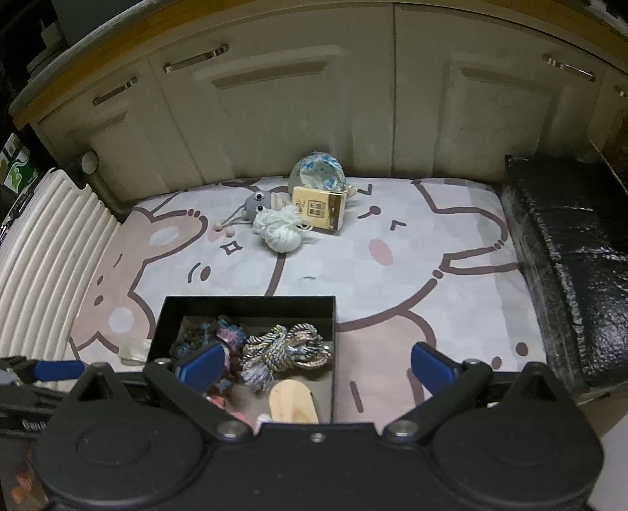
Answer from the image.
What distance separates point (86, 341) from the camera? In inches, please. Use a full sentence. Answer: From the lens, point (86, 341) is about 14.3 inches away.
What's the range from the camera to the black crinkled padded block near (568, 267)? In inches, please. Use a full sentence. Answer: The z-distance from the camera to the black crinkled padded block near (568, 267) is 10.0 inches.
Estimate depth: the pale mat near (412, 267). In inches, please. Use a full sentence. Answer: Relative to the camera, the pale mat near (412, 267) sits at a depth of 14.4 inches.
So is point (241, 315) further from the camera than 7.7 inches, would you say? Answer yes or no. Answer: Yes
Is the distance from the camera to point (433, 214) smaller than the distance from the camera to point (273, 410)? Answer yes or no. Answer: No
What's farther from the viewpoint: point (276, 214) or point (383, 182)? Use a full sentence. Answer: Ranking point (276, 214) and point (383, 182) by depth, the farther comes out as point (383, 182).
what is distance of point (168, 288) to the camera
In inches, please. Use a full sentence. Answer: The depth of point (168, 288) is 15.5 inches.
